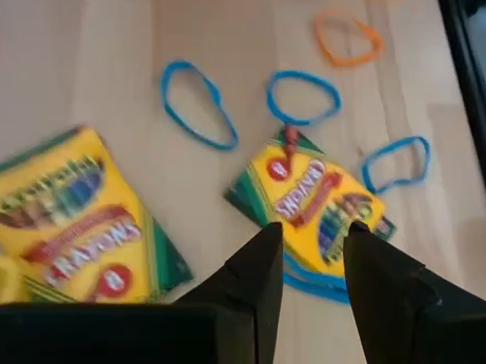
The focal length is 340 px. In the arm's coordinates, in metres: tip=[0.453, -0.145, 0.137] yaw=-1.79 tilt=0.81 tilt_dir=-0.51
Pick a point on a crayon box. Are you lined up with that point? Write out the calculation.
Crayon box: pixel (309, 204)
Going straight down, the gripper lands at: (239, 281)
Error right in the image ≈ 0.043 m
Error up in the image ≈ 0.051 m
Image right, in the arm's axes = (cos(yaw), sin(yaw)) = (cos(-1.79), sin(-1.79)) = (-0.217, -0.976)
Image up, in the arm's axes = (-sin(yaw), cos(yaw)) = (0.976, -0.217)
Move = error right × image right + error up × image up = 0.043 × (-0.217, -0.976) + 0.051 × (0.976, -0.217) = (0.040, -0.053) m
New position = tip + move = (0.453, -0.145) + (0.040, -0.053) = (0.493, -0.198) m
Distance to move = √(0.040² + (-0.053)²) = 0.066 m
Lined up (within 0.02 m)? 0.066 ≥ 0.02, so no
